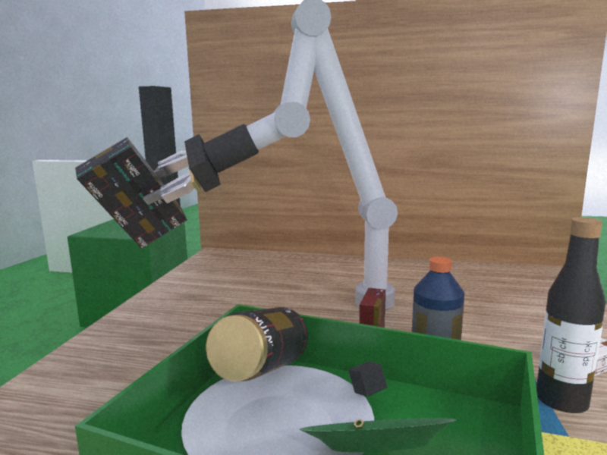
Operator: Checking: how far is the bottle at pixel (x=438, y=302) from the box at pixel (x=127, y=192)? Reply in plain English.
Robot: Roughly 50.4 centimeters.
Operator: Depth comparison between the bottle at pixel (x=438, y=302) and the jar at pixel (x=256, y=343): which is farther? Reply in plain English.
Robot: That would be the bottle.
Operator: which of the surface at (x=215, y=201) and the box at pixel (x=127, y=192) does the camera see from farther away
Reply in plain English.
Robot: The surface at (x=215, y=201) is deeper.
